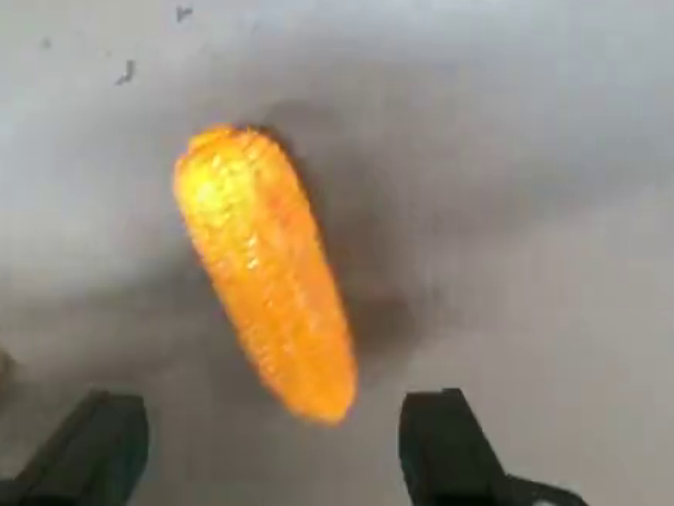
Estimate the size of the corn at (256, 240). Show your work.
True size ~ 12.7 cm
Edges: (214, 129), (326, 421)
Apparent size = sqrt((326 - 214)**2 + (421 - 129)**2) = 313 px
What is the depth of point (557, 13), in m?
0.22
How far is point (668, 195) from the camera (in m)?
0.24
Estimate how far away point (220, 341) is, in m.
0.28
